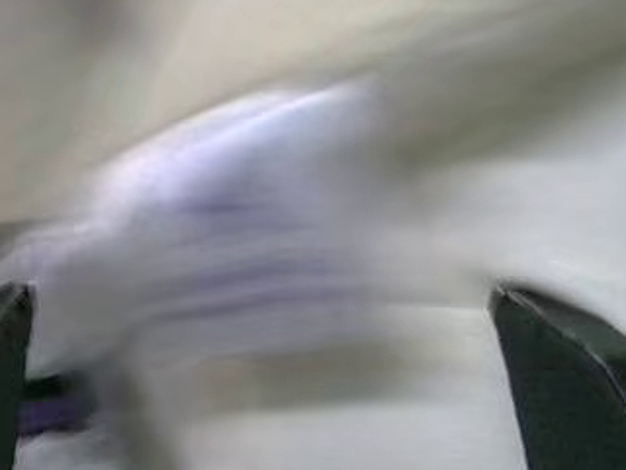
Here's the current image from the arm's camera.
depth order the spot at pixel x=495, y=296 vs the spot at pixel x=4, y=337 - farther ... The spot at pixel x=495, y=296.
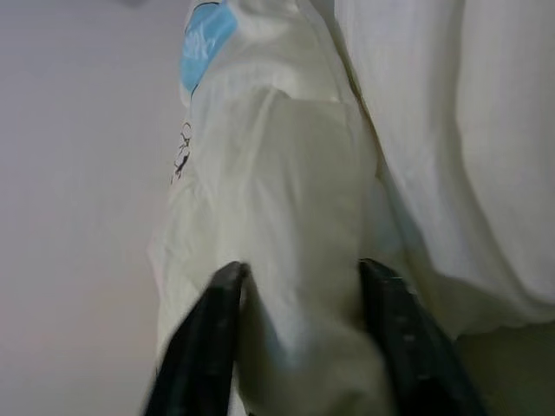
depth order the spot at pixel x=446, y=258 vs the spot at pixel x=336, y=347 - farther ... The spot at pixel x=446, y=258.
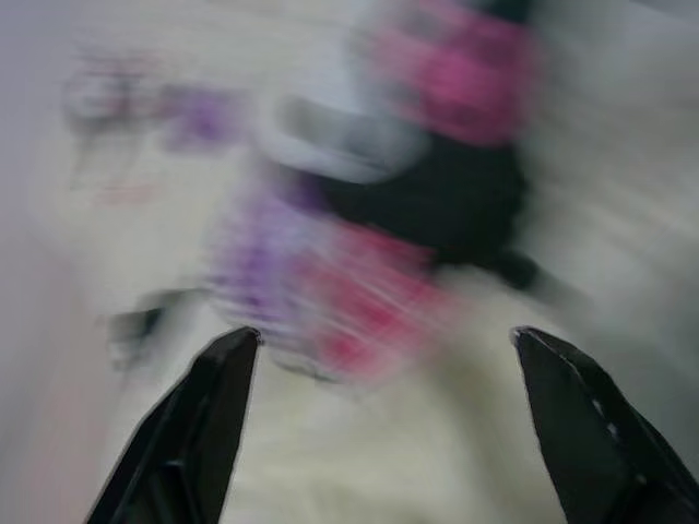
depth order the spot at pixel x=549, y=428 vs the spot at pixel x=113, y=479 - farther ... The spot at pixel x=549, y=428.
